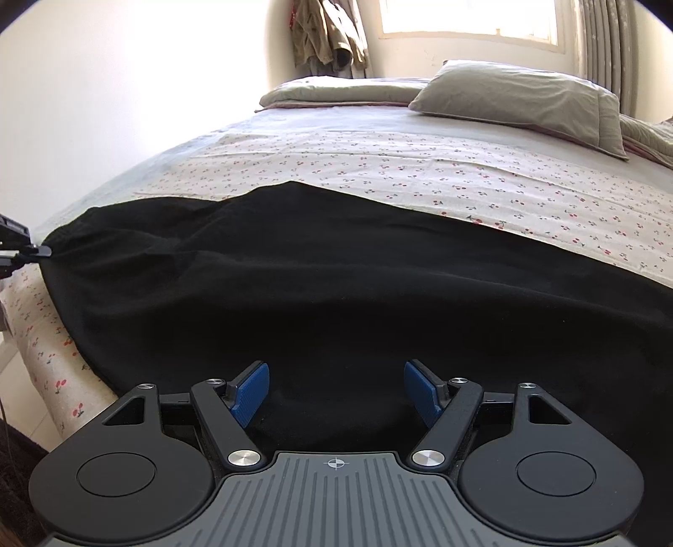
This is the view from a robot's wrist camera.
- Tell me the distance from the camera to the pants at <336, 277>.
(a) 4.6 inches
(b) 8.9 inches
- b
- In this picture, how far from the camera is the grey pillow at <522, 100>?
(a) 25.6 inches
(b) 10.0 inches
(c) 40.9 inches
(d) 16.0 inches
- a
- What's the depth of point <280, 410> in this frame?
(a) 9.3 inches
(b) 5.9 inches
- b
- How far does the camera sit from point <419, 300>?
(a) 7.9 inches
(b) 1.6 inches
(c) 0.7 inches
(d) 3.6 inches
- a
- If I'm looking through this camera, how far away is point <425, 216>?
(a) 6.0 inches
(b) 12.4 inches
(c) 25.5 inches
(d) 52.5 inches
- b
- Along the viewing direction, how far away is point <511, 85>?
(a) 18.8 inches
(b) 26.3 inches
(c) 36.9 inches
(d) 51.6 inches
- b
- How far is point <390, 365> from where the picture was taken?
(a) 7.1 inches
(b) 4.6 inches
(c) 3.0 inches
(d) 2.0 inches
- a
